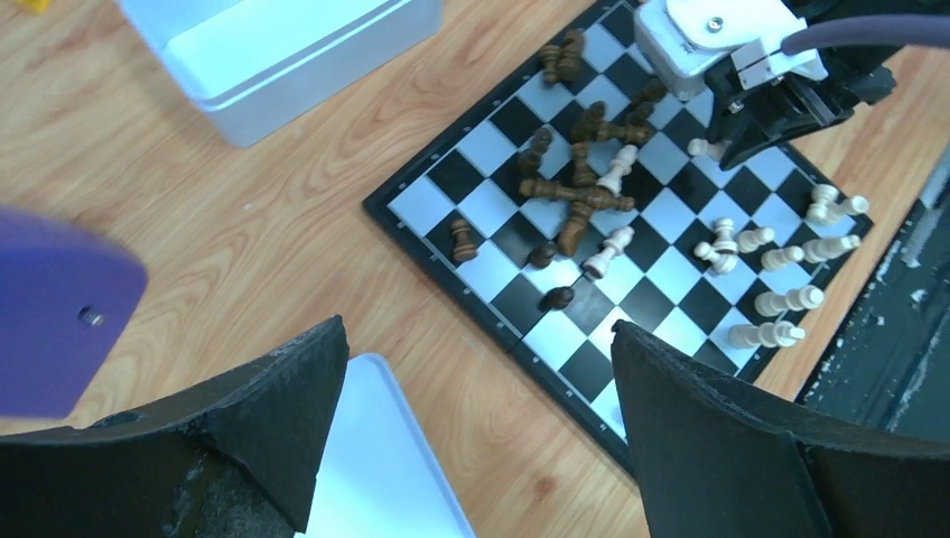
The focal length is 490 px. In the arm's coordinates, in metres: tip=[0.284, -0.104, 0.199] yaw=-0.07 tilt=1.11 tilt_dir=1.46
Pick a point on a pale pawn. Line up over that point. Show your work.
Pale pawn: at (595, 266)
Going straight down, the gripper lands at: (455, 358)
Offset right in the image ≈ 0.091 m
Offset up in the image ≈ 0.062 m
Image right, in the arm's axes = (cos(yaw), sin(yaw)) = (cos(-0.07), sin(-0.07)) = (0.998, -0.070)
Image up, in the arm's axes = (-sin(yaw), cos(yaw)) = (0.070, 0.998)
Move = offset right × image right + offset up × image up = 0.091 × (0.998, -0.070) + 0.062 × (0.070, 0.998) = (0.095, 0.056) m
Target = tip + move = (0.284, -0.104) + (0.095, 0.056) = (0.379, -0.048) m
Distance to move = √(0.095² + 0.056²) = 0.110 m
Lined up before the move (within 0.02 m)? 0.110 ≥ 0.02, so no
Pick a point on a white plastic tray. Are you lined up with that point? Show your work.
White plastic tray: at (384, 498)
Going straight down, the gripper lands at: (455, 358)
Offset right in the image ≈ -0.044 m
Offset up in the image ≈ -0.090 m
Image right, in the arm's axes = (cos(yaw), sin(yaw)) = (cos(-0.07), sin(-0.07)) = (0.998, -0.070)
Image up, in the arm's axes = (-sin(yaw), cos(yaw)) = (0.070, 0.998)
Move = offset right × image right + offset up × image up = -0.044 × (0.998, -0.070) + (-0.090) × (0.070, 0.998) = (-0.050, -0.087) m
Target = tip + move = (0.284, -0.104) + (-0.050, -0.087) = (0.234, -0.191) m
Distance to move = √((-0.050)² + (-0.087)²) = 0.100 m
Lined up (within 0.02 m)? 0.100 ≥ 0.02, so no
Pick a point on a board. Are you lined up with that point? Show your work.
Board: at (658, 290)
Going straight down, the gripper lands at: (455, 358)
Offset right in the image ≈ 0.142 m
Offset up in the image ≈ 0.049 m
Image right, in the arm's axes = (cos(yaw), sin(yaw)) = (cos(-0.07), sin(-0.07)) = (0.998, -0.070)
Image up, in the arm's axes = (-sin(yaw), cos(yaw)) = (0.070, 0.998)
Move = offset right × image right + offset up × image up = 0.142 × (0.998, -0.070) + 0.049 × (0.070, 0.998) = (0.145, 0.039) m
Target = tip + move = (0.284, -0.104) + (0.145, 0.039) = (0.429, -0.065) m
Distance to move = √(0.145² + 0.039²) = 0.150 m
Lined up (within 0.02 m)? 0.150 ≥ 0.02, so no
